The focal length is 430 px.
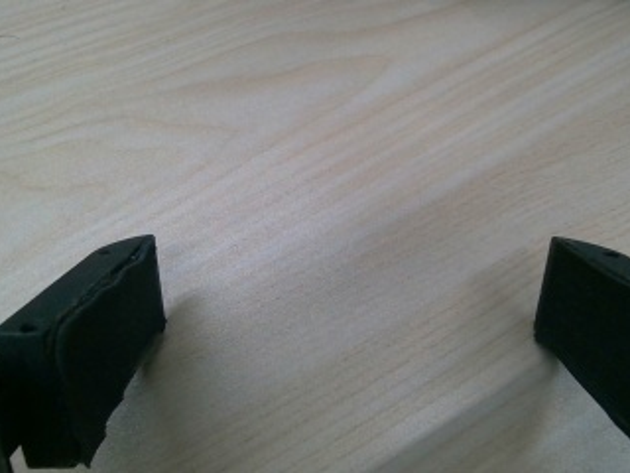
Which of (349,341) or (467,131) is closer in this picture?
(349,341)

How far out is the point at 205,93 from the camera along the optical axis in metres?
0.132

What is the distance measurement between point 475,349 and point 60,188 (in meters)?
0.115

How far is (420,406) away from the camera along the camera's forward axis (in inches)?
3.59

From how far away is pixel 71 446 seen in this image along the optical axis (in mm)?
63

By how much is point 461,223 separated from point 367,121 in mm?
41

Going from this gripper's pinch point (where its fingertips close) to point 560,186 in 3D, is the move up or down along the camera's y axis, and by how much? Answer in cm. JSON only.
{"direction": "up", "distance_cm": 2.1}

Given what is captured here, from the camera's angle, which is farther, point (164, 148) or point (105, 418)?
point (164, 148)

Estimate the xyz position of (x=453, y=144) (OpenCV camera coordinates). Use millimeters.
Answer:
(40, -26, 123)

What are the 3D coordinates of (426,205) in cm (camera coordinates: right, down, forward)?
(3.0, -0.8, 11.4)

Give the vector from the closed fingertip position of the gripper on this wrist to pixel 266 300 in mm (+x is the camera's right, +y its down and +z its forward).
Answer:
(-20, 8, -12)

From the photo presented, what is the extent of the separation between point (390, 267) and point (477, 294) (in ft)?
0.070

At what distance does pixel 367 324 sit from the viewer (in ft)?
0.326

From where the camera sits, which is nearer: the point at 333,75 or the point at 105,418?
the point at 105,418

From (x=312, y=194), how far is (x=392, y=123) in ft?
0.113

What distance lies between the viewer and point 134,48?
5.58 inches

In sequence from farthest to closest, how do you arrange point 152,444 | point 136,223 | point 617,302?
point 136,223 → point 152,444 → point 617,302

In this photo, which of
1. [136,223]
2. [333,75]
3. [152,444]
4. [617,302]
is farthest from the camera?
[333,75]

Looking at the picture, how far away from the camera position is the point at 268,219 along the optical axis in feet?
0.368

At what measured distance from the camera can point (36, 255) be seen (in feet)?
0.353

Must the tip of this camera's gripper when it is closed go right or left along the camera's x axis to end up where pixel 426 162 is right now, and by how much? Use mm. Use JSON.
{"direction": "right", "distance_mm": 23}

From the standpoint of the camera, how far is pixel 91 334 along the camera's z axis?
0.066 metres

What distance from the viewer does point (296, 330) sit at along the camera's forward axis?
99 mm

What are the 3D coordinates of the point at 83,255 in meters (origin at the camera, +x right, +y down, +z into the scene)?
(-0.059, 0.005, 0.107)

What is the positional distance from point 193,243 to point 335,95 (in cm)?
6.3

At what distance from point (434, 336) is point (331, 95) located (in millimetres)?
78

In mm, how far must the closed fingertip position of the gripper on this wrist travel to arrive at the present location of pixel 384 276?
13
